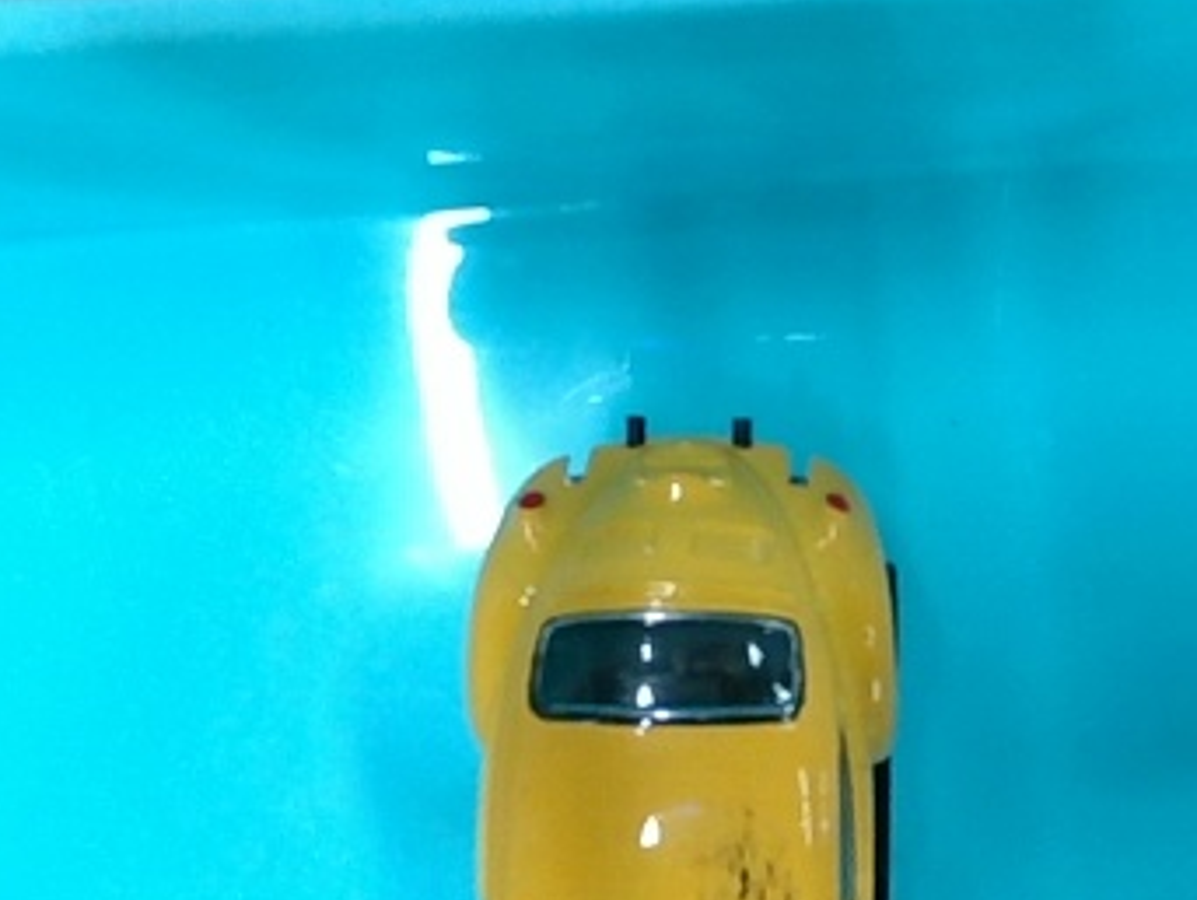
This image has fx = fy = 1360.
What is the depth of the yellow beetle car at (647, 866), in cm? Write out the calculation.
Physical size ≈ 4.0 cm
Edge pixels: (481, 866), (873, 866)
Size in pixels = 873 − 481 = 392 px
Distance = focal length × physical size / size in pixels = 1360 × 4.0 / 392 = 13.9 cm
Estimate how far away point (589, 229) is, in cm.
18.0
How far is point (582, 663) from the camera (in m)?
0.136
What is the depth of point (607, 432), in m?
0.184
